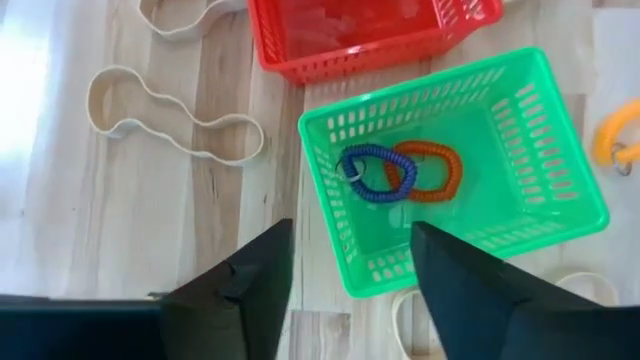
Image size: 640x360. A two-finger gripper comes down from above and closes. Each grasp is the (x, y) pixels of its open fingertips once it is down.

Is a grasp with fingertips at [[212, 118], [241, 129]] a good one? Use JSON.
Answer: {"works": false, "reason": "slips"}

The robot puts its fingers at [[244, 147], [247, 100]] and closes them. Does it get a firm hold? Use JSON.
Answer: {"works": false, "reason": "blocked"}

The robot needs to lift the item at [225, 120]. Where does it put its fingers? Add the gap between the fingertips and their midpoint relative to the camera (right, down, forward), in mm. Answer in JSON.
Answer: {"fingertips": [[214, 102], [250, 144]], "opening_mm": 46, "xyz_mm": [-71, -46, 254]}

